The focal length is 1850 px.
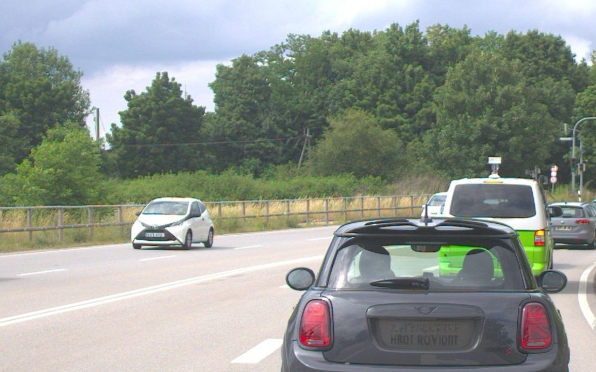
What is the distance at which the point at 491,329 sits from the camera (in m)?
10.1

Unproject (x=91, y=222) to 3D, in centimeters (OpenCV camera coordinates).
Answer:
(-622, 111, 5598)

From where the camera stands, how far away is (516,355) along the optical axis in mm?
10140

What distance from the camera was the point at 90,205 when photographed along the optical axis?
67.4 metres

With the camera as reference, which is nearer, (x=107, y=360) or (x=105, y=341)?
(x=107, y=360)

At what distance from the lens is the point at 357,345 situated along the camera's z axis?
33.5 ft

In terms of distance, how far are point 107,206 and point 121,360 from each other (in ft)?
168

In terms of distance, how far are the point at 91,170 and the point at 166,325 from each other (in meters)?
46.0

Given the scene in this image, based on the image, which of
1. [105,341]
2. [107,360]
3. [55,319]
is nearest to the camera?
[107,360]

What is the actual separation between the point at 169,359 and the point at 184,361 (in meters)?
0.15

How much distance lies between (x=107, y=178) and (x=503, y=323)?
191 ft

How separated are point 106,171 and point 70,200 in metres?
2.02

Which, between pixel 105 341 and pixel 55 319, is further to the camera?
pixel 55 319

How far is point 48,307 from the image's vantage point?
26.1 meters

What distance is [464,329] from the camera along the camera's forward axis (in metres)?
10.1

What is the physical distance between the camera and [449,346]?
10218 mm

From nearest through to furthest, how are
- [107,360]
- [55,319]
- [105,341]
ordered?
[107,360] → [105,341] → [55,319]

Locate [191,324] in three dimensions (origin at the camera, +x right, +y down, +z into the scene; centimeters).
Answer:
(-130, 168, 2254)

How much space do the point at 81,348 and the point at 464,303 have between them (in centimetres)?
902

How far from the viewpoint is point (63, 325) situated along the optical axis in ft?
72.9

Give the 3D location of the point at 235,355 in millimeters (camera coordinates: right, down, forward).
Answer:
(-612, 1670, 18281)

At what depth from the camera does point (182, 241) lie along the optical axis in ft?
172
